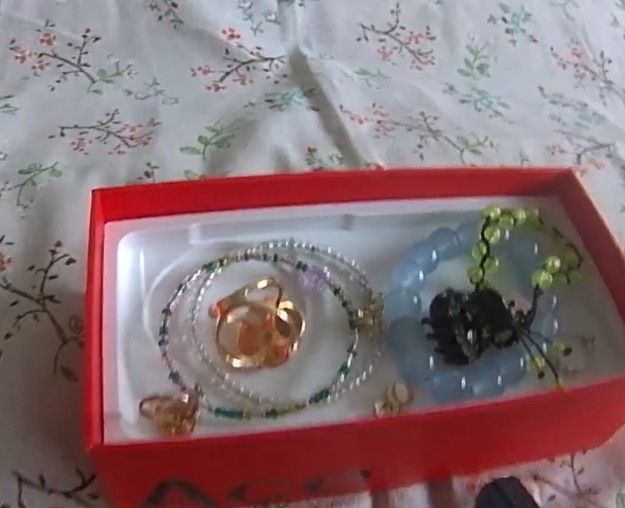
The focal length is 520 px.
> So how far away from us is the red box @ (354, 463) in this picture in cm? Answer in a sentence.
From the look of it, the red box @ (354, 463) is 17.1 cm from the camera.
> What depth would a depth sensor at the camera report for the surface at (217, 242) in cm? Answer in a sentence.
The camera sees the surface at (217, 242) at a depth of 21.0 cm.
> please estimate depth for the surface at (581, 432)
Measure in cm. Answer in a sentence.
The distance from the camera to the surface at (581, 432) is 19.3 cm.
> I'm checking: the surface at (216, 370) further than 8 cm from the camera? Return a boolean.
True
